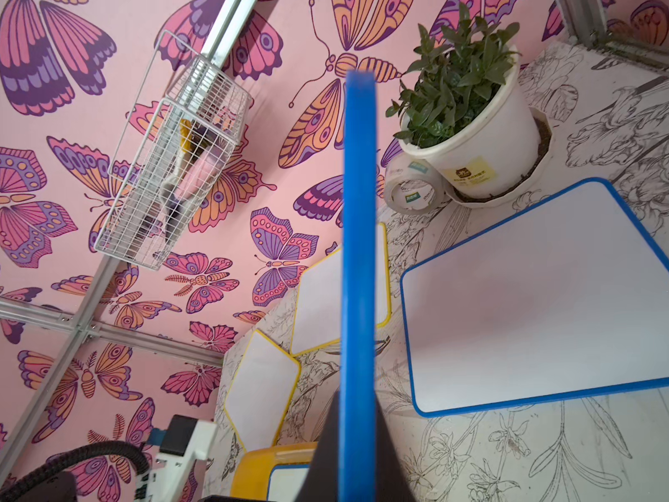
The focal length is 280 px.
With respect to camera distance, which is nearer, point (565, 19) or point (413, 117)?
point (413, 117)

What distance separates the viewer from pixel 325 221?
66.6 centimetres

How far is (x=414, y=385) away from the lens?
39.5cm

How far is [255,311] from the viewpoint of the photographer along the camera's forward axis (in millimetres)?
874

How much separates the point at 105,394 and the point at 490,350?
36.84 inches

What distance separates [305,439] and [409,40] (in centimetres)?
66.4

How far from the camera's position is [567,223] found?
31.9 cm

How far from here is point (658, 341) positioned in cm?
22.9

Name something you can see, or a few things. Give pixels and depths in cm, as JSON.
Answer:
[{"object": "tape roll", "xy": [413, 195], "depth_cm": 52.3}]

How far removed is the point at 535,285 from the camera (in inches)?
12.67

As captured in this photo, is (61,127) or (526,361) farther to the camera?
(61,127)

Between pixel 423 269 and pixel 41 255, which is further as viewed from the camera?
pixel 41 255

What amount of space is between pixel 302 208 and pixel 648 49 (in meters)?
0.601

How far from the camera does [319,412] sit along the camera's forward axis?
20.59 inches

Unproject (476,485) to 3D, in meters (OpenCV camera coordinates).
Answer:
(0.152, 0.233, 0.295)

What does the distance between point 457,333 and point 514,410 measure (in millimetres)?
102

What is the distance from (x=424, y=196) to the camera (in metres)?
0.506

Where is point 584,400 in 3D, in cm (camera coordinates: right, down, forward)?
(23.7, 13.2, 25.3)
